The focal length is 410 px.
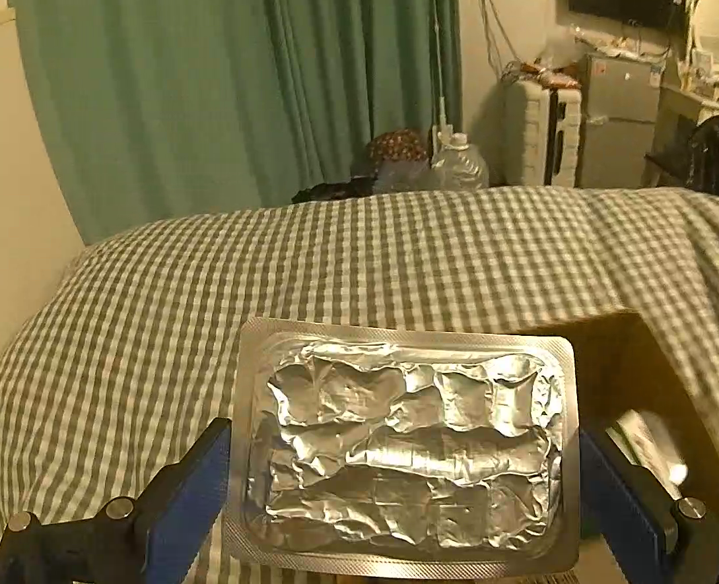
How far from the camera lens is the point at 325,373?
0.11 m

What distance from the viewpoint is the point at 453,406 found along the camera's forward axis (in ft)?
0.34

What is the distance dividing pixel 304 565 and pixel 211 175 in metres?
1.29

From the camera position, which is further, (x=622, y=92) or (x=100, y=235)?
(x=622, y=92)

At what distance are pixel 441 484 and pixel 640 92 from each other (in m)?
2.00

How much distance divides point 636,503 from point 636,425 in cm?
12.6

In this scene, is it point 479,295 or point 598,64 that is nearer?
point 479,295

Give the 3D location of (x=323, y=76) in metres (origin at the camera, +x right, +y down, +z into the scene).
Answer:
(-0.215, -1.124, 1.914)

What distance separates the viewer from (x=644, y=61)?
1271mm

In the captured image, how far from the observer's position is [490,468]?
9.4 centimetres

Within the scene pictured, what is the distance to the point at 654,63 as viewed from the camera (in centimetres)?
128.9

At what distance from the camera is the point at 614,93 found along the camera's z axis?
138.0cm

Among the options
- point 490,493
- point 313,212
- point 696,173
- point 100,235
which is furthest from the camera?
point 696,173

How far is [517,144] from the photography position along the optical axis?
66.18 inches

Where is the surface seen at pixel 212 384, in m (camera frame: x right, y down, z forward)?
(-0.148, 0.089, 0.378)

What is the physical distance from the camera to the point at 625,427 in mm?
156

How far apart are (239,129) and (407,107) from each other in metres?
1.05

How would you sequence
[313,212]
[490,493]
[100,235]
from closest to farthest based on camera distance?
[490,493] → [313,212] → [100,235]

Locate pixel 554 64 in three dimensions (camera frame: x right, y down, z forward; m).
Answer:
(0.906, -1.122, 1.582)

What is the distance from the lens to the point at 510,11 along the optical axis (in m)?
1.55
